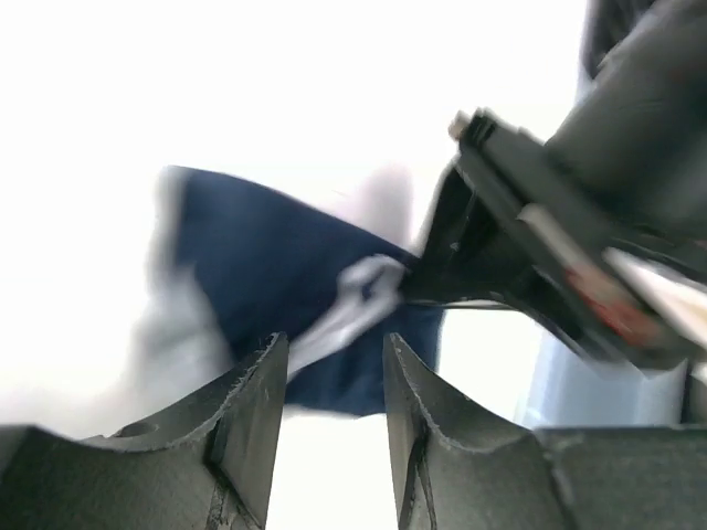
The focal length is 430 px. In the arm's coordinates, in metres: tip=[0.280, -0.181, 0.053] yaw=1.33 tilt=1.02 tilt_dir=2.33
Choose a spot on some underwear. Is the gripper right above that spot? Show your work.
Underwear: pixel (265, 276)
Where the gripper would land: (269, 322)
Error right in the picture ≈ -0.002 m
Error up in the picture ≈ 0.020 m
Picture right, in the arm's axes = (cos(yaw), sin(yaw)) = (cos(1.33), sin(1.33)) = (0.238, 0.971)
Picture up, in the arm's axes = (-sin(yaw), cos(yaw)) = (-0.971, 0.238)
Move = error right × picture right + error up × picture up = -0.002 × (0.238, 0.971) + 0.020 × (-0.971, 0.238) = (-0.020, 0.003) m
Goal = tip + move = (0.280, -0.181) + (-0.020, 0.003) = (0.260, -0.178) m
Length of the move = √((-0.020)² + 0.003²) = 0.02022 m
Lined up (within 0.02 m)? 0.02022 ≥ 0.02, so no
